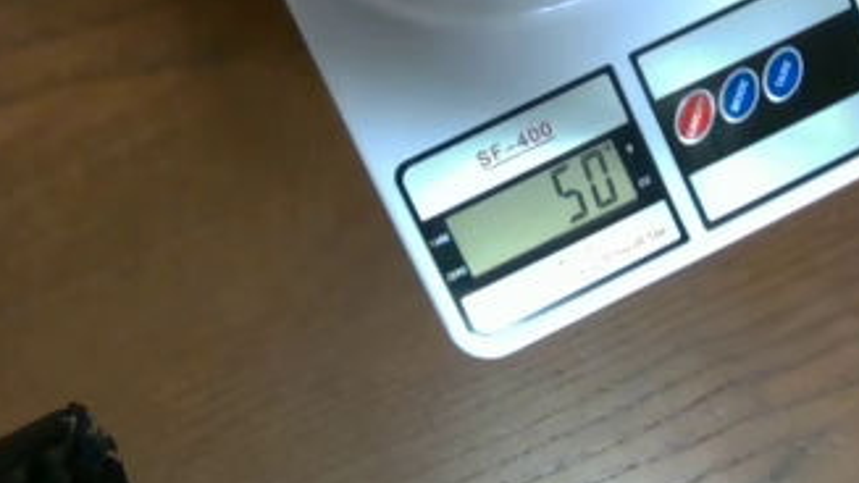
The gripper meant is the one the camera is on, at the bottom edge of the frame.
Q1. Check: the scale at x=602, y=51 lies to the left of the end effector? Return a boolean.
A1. false

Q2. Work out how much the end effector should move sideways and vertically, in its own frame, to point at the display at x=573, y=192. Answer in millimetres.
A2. right 14 mm, then down 39 mm

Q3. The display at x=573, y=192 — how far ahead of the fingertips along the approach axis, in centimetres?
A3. about 14.3 cm

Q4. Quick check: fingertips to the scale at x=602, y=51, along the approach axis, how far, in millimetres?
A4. about 159 mm

